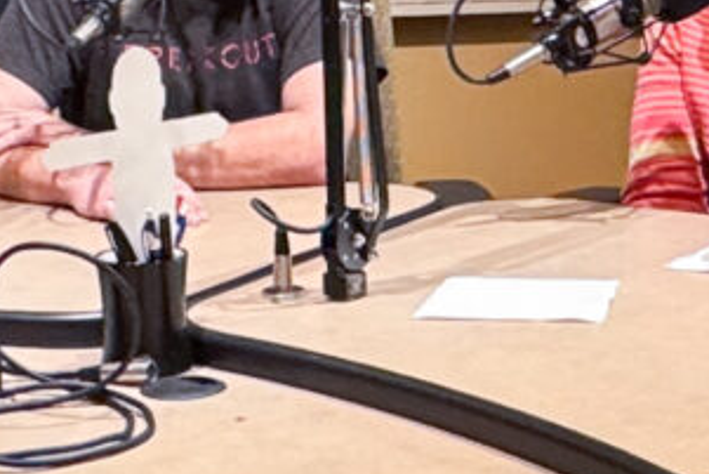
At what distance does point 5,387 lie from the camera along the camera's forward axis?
1.66 metres

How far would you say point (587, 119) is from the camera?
3822mm

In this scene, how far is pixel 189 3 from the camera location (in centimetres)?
280

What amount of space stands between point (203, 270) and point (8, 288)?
213 millimetres

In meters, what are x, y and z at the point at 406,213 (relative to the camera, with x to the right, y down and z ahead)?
(0.06, -0.03, 2.36)

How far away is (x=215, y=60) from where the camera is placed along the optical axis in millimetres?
2772

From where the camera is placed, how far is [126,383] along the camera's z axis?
166 centimetres

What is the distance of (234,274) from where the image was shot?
2.03m

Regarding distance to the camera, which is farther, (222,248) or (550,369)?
(222,248)

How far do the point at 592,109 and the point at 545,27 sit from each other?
6.53 feet

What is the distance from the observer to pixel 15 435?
4.94 ft

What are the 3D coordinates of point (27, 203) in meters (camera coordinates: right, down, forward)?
(-0.42, -0.04, 2.52)

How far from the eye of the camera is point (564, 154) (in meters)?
3.83

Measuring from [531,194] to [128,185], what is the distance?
2.18 meters

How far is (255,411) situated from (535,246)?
0.65 m

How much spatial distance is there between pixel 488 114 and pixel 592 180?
250 mm

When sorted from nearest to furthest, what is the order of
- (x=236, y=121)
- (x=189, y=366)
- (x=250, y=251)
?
(x=189, y=366) < (x=250, y=251) < (x=236, y=121)

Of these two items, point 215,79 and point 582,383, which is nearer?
point 582,383

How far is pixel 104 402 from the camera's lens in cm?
160

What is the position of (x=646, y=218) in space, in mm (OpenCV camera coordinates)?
(328, -20, 2265)

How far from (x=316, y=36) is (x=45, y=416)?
1.25 m

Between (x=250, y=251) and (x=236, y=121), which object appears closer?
(x=250, y=251)

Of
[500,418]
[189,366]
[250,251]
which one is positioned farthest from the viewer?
[250,251]
